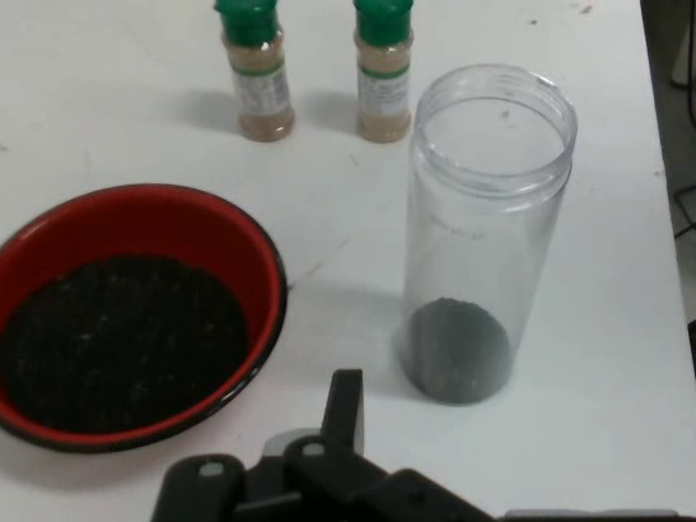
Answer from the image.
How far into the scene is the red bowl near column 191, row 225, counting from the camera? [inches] 16.7
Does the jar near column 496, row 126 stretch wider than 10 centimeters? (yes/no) No
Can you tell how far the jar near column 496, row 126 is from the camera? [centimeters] 29.9
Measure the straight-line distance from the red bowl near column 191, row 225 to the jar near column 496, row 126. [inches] 7.9
